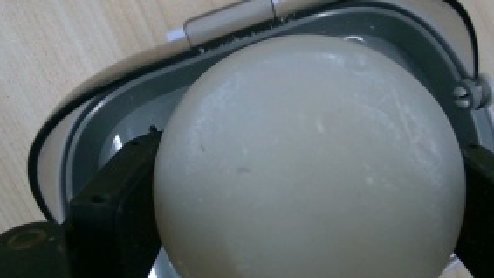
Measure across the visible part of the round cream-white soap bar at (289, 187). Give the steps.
Actual size ≈ 6.3 cm
Edge pixels: (154, 187), (463, 187)
Size in the image = 463 - 154 = 309 px
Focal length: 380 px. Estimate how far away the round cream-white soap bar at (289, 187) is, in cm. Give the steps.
Depth = focal length * actual size / size in the image = 380 * 6.3 / 309 = 7.7 cm
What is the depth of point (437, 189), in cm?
7.4
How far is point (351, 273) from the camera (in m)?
0.074
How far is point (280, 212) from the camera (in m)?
0.072
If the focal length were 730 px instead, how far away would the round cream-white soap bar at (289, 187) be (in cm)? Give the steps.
Depth = focal length * actual size / size in the image = 730 * 6.3 / 309 = 14.9 cm
